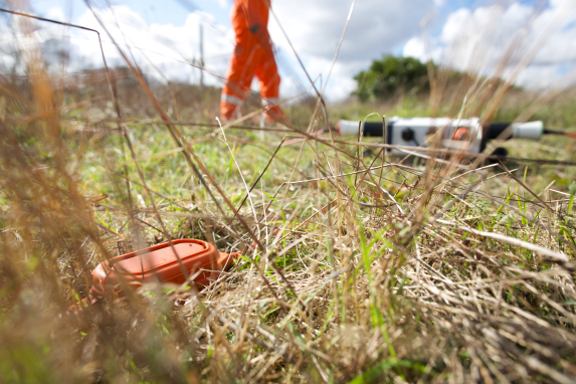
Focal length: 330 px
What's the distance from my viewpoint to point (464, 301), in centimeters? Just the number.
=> 83.7
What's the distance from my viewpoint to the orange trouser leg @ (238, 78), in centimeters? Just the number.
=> 269.0
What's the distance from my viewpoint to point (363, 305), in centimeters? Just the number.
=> 83.7
